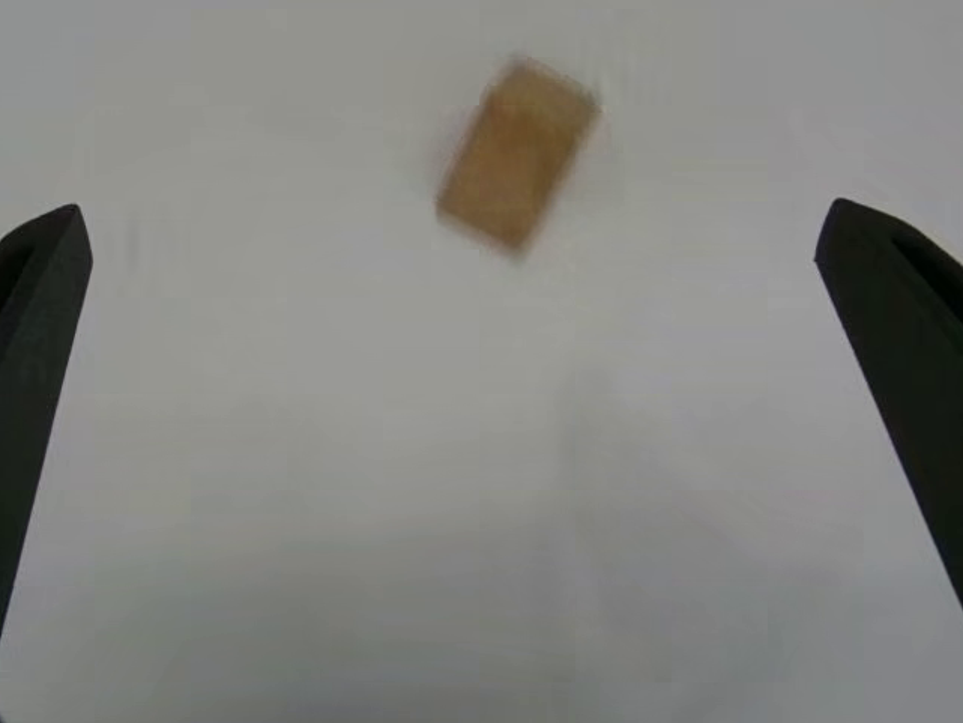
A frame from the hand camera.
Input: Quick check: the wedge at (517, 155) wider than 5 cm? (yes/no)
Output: No
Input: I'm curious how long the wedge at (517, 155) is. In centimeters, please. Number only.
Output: 4.7
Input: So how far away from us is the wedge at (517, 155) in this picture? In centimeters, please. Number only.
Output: 22.9
